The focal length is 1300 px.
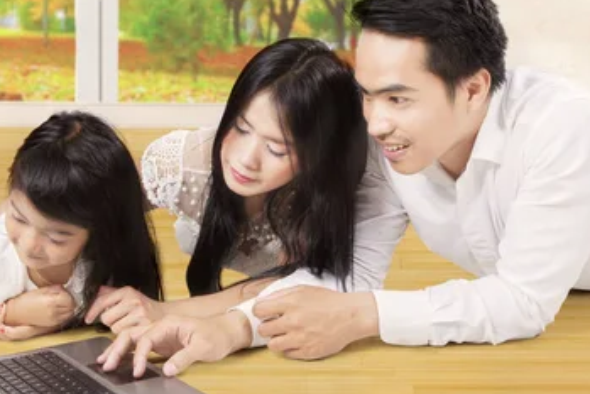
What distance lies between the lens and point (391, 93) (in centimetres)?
189

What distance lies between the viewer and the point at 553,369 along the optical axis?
1.91m

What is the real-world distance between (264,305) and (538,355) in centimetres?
43

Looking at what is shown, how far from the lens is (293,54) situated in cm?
201

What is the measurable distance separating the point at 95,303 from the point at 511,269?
0.64 metres

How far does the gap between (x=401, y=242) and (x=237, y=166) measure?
3.31ft

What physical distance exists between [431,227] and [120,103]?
2.69 m

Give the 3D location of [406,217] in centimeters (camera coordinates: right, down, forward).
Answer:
(19, 4, 226)

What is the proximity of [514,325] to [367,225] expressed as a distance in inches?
13.0

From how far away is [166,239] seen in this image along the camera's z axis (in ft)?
9.79

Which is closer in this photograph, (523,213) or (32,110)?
(523,213)

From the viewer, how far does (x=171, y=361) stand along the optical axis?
1842 mm

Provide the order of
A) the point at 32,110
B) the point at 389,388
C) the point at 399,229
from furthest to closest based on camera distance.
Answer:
the point at 32,110, the point at 399,229, the point at 389,388

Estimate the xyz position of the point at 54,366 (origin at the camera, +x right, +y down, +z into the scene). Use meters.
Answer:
(-0.34, 0.24, 1.84)

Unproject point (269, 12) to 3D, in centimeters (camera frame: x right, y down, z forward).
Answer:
(-14, -100, 707)

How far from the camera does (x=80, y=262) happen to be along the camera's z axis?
206 centimetres

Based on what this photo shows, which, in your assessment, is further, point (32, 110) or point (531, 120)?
point (32, 110)

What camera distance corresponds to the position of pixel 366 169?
7.23 ft

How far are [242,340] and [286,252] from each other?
10.3 inches

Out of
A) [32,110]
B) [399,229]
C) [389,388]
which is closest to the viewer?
[389,388]

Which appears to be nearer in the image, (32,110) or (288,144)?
(288,144)

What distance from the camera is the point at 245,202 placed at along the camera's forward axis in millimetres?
2177

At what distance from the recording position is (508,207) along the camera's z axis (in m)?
2.04
